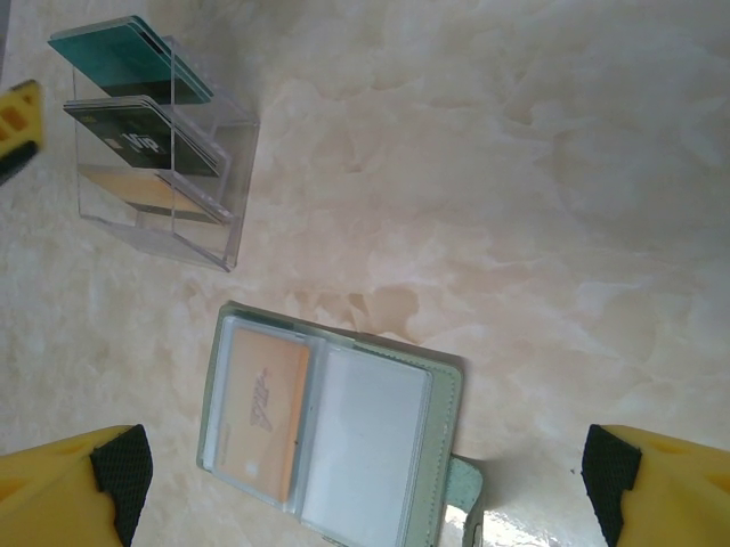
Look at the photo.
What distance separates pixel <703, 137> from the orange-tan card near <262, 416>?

0.24 metres

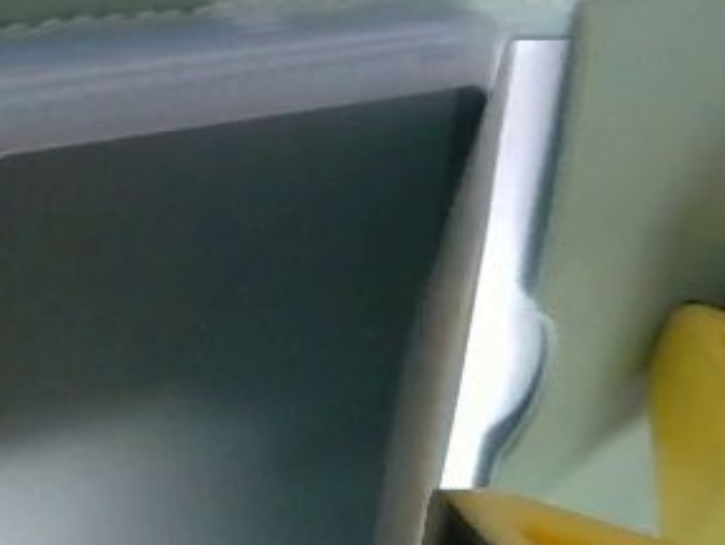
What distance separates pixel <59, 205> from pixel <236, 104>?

0.02 metres

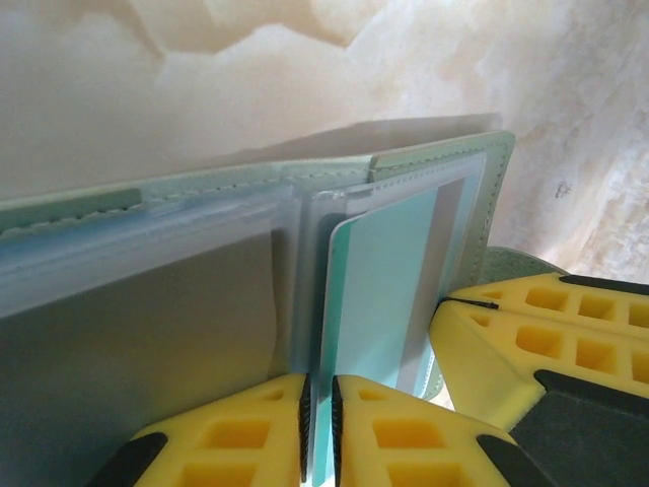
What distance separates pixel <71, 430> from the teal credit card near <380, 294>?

0.07 metres

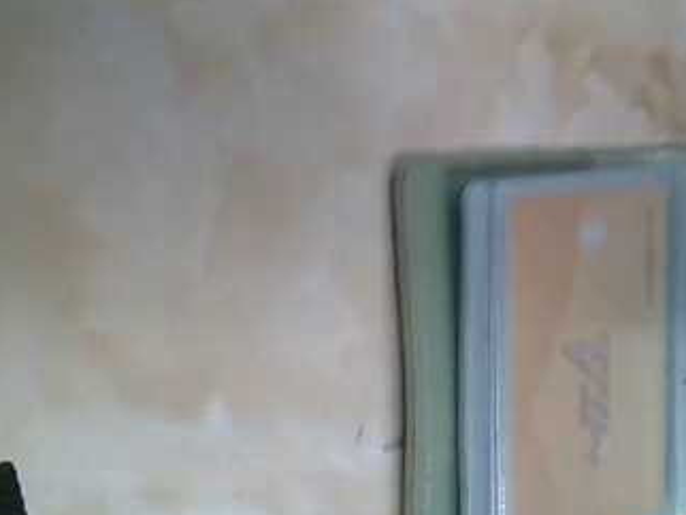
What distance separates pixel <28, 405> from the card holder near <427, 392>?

0.08 metres

